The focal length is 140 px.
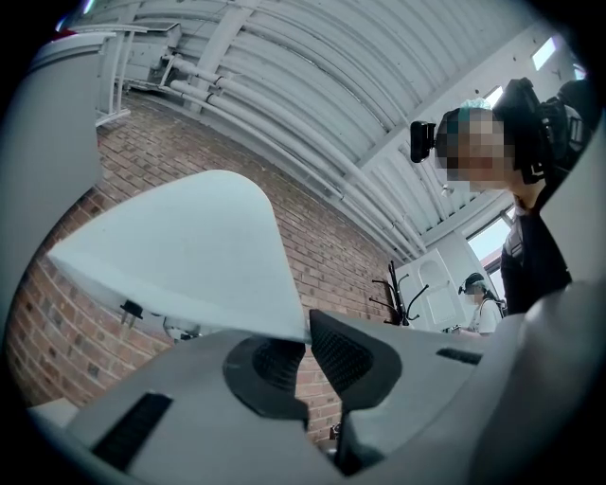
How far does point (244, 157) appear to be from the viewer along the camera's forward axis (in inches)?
40.36

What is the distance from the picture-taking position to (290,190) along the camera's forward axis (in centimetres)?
115.6

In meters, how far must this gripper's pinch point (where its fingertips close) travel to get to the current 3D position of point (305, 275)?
0.689

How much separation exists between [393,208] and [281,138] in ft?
4.492

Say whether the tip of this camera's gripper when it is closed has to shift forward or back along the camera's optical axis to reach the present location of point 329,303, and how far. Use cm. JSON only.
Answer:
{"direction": "forward", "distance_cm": 66.4}

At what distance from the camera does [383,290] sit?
1.265 meters

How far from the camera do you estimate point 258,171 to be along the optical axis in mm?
1027

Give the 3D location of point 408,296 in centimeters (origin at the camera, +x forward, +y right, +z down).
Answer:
(105.2, 91.7, 48.9)

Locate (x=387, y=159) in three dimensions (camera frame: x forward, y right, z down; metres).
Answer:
(1.405, 0.975, -0.951)

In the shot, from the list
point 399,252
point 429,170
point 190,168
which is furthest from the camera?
point 399,252

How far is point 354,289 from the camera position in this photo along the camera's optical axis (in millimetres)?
987

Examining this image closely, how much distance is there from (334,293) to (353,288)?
0.222 meters

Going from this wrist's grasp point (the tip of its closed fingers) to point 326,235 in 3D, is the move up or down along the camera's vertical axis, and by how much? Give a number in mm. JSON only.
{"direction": "up", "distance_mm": 96}

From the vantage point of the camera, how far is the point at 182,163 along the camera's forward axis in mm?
627

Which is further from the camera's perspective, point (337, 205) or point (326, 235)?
point (337, 205)

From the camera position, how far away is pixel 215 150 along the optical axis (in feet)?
2.810

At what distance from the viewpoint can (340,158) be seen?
1132 mm

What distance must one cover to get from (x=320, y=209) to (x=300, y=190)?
9.97 inches

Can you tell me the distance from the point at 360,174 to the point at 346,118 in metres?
0.632

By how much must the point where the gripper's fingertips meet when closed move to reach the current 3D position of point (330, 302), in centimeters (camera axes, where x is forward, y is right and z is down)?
(67.7, 14.6, 30.9)

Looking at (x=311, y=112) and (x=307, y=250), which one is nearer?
(x=307, y=250)

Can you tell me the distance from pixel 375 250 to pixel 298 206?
3.728 feet

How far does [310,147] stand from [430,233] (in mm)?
2435

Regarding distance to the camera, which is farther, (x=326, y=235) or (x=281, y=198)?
(x=326, y=235)

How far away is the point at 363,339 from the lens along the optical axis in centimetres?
6.1

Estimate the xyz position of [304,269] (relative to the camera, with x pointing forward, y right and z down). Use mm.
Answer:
(800, 0, 164)

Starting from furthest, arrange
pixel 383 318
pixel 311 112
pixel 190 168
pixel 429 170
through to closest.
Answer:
pixel 429 170 > pixel 311 112 > pixel 383 318 > pixel 190 168
